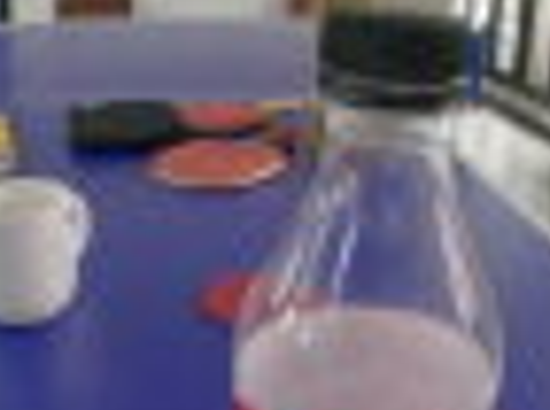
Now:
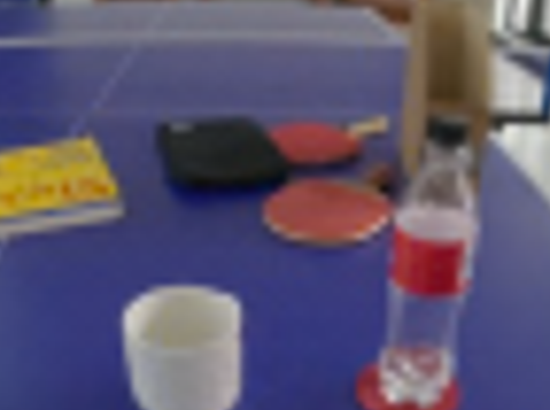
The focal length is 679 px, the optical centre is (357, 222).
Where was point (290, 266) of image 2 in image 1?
[167, 203]
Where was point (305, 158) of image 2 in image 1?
[208, 126]
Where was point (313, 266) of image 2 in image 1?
[191, 203]
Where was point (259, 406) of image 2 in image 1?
[98, 308]
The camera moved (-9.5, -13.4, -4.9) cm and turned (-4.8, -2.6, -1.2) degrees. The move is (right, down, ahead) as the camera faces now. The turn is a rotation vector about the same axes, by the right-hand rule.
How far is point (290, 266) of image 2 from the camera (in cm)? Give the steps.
Same point in image 1: (167, 203)
Lens distortion: small
Without the rotation = (167, 203) rotated by (4.8, 2.6, 1.2) degrees = (200, 143)
Disparity in y = 143 - 266 = -123 px
Pixels from centre = 143 - 222 = -79 px
Depth = (focal length * move down - pixels from centre * move ahead) / disparity = (679 * (-13.4) - (-79) * (-4.9)) / (-123) = (-9098.6 - 387.1) / (-123) = -9485.7 / (-123) = 77.1 cm
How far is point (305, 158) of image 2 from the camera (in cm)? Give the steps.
Same point in image 1: (208, 126)
Lens distortion: small
Without the rotation = (208, 126) rotated by (4.8, 2.6, 1.2) degrees = (241, 65)
Disparity in y = 65 - 158 = -93 px
Pixels from centre = 65 - 222 = -157 px
Depth = (focal length * move down - pixels from centre * move ahead) / disparity = (679 * (-13.4) - (-157) * (-4.9)) / (-93) = (-9098.6 - 769.3) / (-93) = -9867.9 / (-93) = 106.1 cm
